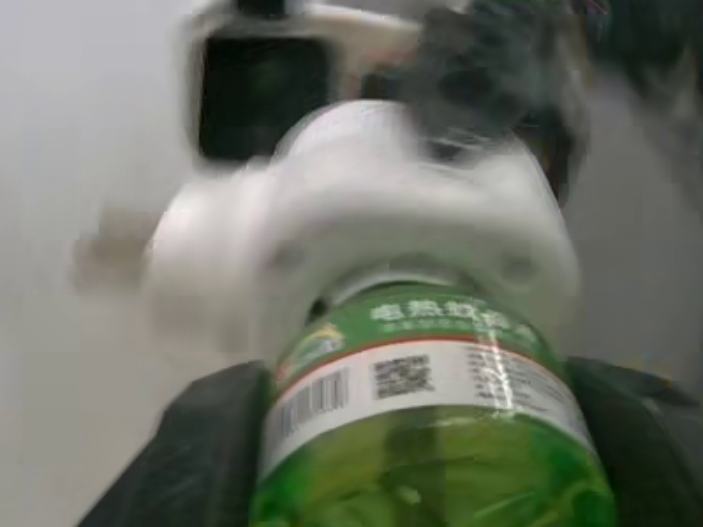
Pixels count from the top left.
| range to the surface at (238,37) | 7.5 inches. |
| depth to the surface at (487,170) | 4.3 inches. |
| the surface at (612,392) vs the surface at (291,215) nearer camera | The surface at (612,392). |
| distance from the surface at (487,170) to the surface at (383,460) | 2.2 inches. |
